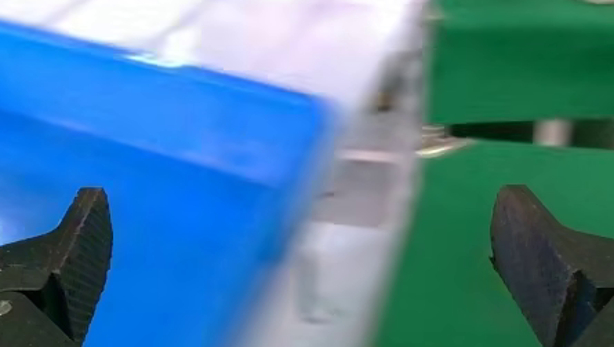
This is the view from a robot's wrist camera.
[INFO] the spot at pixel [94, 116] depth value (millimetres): 430
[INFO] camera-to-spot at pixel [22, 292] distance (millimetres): 109
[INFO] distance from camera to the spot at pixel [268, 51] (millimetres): 541
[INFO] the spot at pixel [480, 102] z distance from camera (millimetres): 1411
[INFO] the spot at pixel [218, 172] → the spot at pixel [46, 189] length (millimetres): 117
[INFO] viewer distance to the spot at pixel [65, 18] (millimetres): 571
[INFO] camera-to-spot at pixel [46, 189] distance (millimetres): 391
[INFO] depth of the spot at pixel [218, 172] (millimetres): 412
